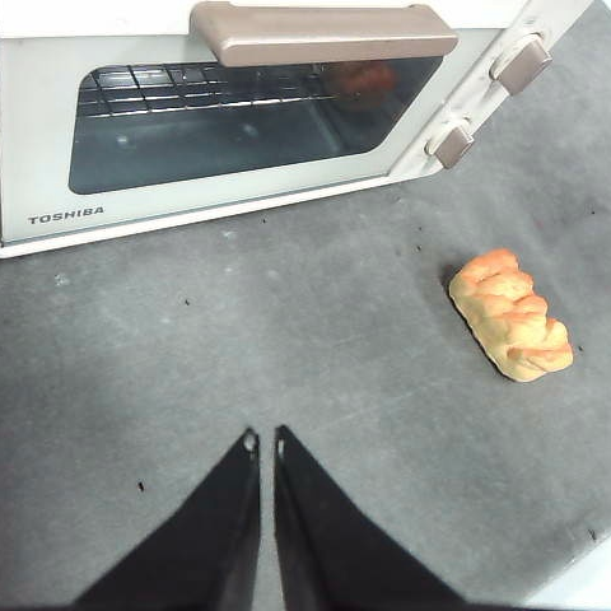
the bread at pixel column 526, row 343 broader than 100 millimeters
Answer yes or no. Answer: no
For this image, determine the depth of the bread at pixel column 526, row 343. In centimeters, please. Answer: 43.0
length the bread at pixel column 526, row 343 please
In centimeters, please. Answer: 10.3
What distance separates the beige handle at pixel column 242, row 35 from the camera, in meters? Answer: 0.226
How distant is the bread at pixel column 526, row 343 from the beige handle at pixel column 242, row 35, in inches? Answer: 12.5
